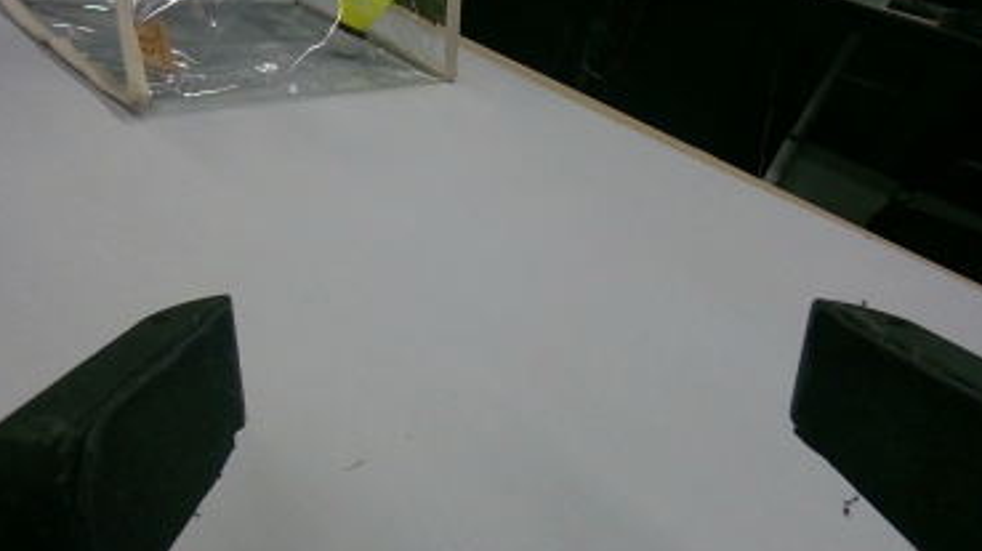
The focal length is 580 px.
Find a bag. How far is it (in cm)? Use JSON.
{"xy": [168, 30], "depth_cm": 35.2}
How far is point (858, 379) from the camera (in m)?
0.080
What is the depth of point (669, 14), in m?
1.656
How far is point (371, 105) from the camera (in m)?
0.388
